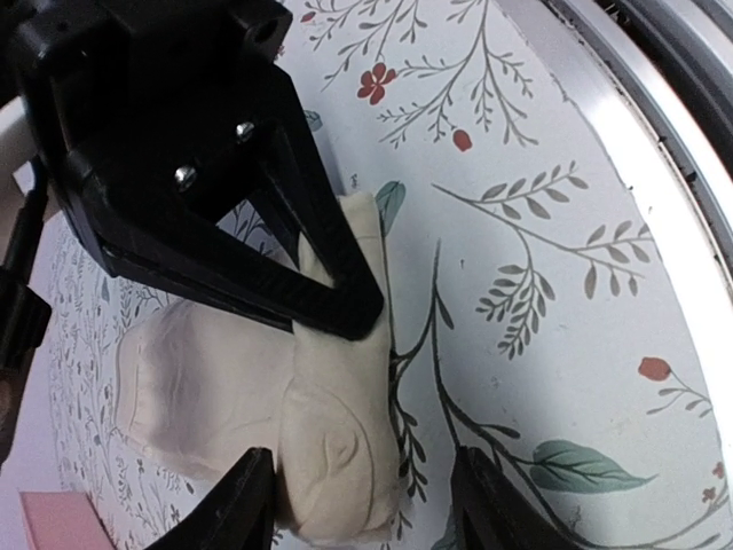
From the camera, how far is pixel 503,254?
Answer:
105 mm
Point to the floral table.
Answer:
550,298
